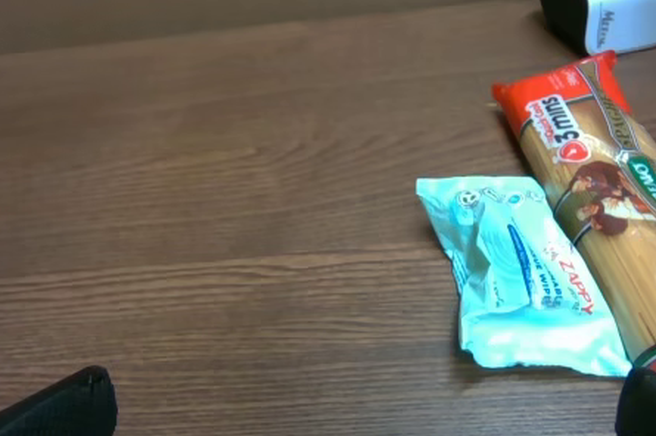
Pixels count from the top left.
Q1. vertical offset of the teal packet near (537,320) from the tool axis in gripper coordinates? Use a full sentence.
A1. For the arm to point straight at the teal packet near (537,320), its up/down shift in the end effector's frame is 2.9 in down.

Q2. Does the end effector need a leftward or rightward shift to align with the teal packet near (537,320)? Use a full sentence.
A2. Compared with the jaws, the teal packet is off to the right.

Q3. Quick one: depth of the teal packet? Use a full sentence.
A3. The distance from the camera to the teal packet is 9.3 in.

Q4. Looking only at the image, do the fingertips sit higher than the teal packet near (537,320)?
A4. No.

